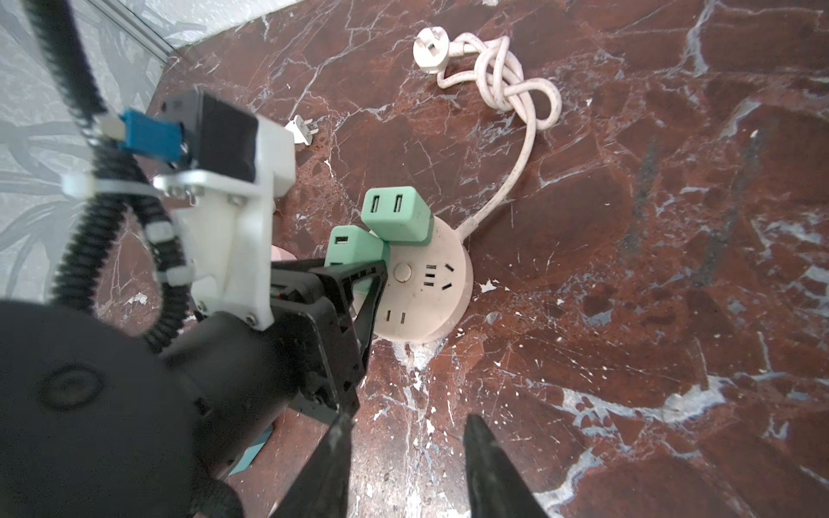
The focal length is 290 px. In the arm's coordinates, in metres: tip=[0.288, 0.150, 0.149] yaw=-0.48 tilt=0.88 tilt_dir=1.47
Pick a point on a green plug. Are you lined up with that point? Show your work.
Green plug: pixel (398, 218)
Going straight down, the gripper lands at: (478, 394)
Offset right in the picture ~ -0.030 m
Offset up in the picture ~ 0.107 m
Picture right, in the arm's axes = (cos(yaw), sin(yaw)) = (cos(-0.48), sin(-0.48)) = (0.887, -0.462)
Picture up, in the arm's axes = (-sin(yaw), cos(yaw)) = (0.462, 0.887)
Move = offset right * picture right + offset up * picture up = -0.030 * (0.887, -0.462) + 0.107 * (0.462, 0.887) = (0.023, 0.109) m
Goal = tip + move = (0.288, 0.150) + (0.023, 0.109) = (0.311, 0.259) m
Distance to move = sqrt(0.023**2 + 0.109**2) = 0.111 m
Lined up (within 0.02 m)? 0.111 >= 0.02, so no
